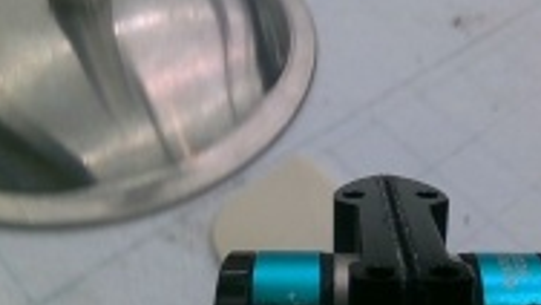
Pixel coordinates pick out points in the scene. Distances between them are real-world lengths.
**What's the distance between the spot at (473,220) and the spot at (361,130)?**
Just about 4.5 cm.

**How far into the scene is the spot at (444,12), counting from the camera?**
23.1 cm or so.

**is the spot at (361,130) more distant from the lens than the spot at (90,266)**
yes

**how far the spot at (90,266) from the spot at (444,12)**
Around 15.4 cm.

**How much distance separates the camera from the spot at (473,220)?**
17.1 cm from the camera.

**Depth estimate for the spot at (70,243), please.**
It's about 16.5 cm away.

